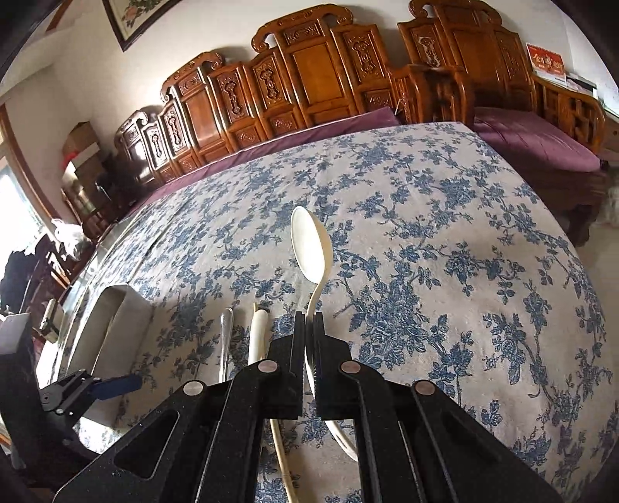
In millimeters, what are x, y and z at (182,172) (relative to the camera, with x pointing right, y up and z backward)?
(-842, 595, -1364)

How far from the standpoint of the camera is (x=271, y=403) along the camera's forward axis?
0.222 ft

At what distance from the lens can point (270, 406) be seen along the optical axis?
67mm

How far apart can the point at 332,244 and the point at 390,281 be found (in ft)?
0.27

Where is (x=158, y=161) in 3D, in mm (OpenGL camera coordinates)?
(-1072, 715, -1353)

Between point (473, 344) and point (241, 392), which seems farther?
point (473, 344)

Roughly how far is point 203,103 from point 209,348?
1404 millimetres

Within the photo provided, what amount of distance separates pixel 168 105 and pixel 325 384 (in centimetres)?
171.3

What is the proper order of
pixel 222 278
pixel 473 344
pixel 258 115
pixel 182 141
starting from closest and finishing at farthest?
pixel 473 344
pixel 222 278
pixel 258 115
pixel 182 141

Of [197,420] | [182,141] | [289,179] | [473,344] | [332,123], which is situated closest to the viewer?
[197,420]

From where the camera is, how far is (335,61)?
816 millimetres

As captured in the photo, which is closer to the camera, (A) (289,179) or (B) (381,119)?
(A) (289,179)

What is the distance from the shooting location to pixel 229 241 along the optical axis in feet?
1.11

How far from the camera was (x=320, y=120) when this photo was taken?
1.02m

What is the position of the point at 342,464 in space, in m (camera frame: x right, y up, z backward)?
(0.023, -0.136, -0.116)

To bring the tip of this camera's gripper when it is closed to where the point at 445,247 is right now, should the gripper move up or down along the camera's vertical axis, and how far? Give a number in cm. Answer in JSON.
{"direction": "up", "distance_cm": 5.1}

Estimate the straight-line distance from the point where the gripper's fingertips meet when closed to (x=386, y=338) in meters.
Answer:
0.08

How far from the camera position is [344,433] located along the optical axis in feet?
0.43

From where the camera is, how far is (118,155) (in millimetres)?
1378

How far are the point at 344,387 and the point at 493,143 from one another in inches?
28.63

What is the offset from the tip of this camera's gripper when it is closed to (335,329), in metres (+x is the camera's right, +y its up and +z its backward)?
(0.021, -0.020, -0.063)

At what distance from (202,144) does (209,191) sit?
0.96m

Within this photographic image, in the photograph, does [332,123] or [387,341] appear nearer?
[387,341]

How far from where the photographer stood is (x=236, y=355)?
204mm

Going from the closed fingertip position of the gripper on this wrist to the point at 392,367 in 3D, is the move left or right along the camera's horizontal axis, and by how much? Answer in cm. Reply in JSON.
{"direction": "right", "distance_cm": 6.0}

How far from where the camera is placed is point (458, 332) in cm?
15.0

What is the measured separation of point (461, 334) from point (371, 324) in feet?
0.25
